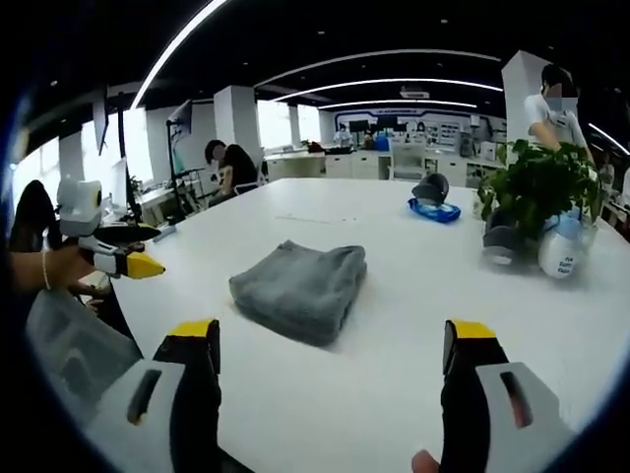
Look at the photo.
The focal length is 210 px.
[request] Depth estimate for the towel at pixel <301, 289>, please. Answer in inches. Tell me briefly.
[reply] The distance from the camera to the towel at pixel <301, 289> is 11.5 in.
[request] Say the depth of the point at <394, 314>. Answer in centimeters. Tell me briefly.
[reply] From the viewpoint of this photo, the point at <394, 314> is 27.4 cm away.
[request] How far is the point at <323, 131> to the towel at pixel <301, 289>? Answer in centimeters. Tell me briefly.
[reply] The point at <323, 131> and the towel at pixel <301, 289> sit about 684.6 cm from each other.
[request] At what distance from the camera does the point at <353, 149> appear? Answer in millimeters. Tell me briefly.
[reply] The point at <353, 149> lies at roughly 3427 mm from the camera.
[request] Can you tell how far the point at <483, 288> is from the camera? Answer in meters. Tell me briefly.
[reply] Looking through the camera, the point at <483, 288> is about 0.282 m away.
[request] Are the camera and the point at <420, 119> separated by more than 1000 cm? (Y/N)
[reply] N
